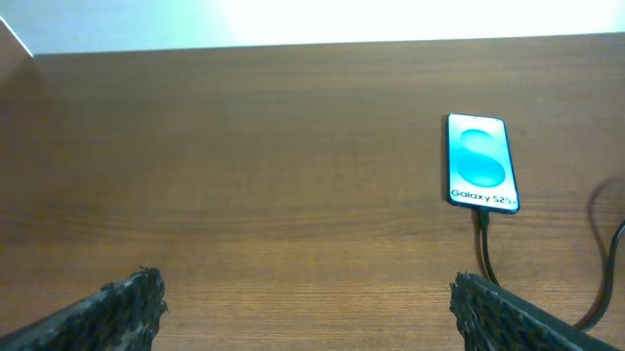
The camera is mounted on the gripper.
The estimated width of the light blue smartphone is 7.7cm.
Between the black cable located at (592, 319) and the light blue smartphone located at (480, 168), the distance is 17.9cm.
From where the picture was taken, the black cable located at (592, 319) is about 28.2cm away.
